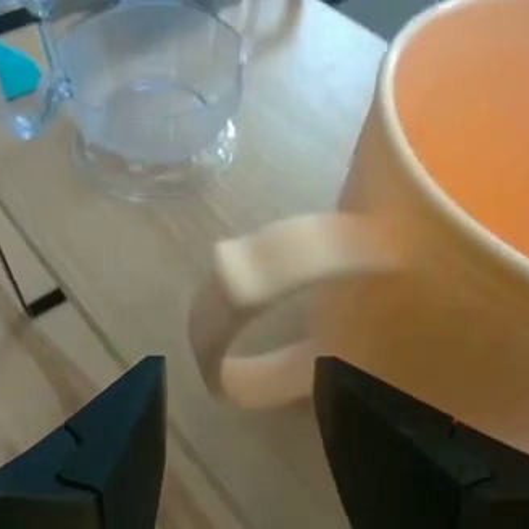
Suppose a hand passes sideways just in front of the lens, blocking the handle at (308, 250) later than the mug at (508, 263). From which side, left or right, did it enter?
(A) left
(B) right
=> B
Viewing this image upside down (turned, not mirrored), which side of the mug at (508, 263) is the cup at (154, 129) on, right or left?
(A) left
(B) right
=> B
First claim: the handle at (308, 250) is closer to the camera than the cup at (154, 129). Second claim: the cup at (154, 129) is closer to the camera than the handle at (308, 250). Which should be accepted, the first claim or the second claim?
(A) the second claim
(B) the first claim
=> B
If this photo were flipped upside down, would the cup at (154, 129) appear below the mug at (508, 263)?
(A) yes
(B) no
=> A
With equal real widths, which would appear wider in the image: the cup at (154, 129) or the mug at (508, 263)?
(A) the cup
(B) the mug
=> B
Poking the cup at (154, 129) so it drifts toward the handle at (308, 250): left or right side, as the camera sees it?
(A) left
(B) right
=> A
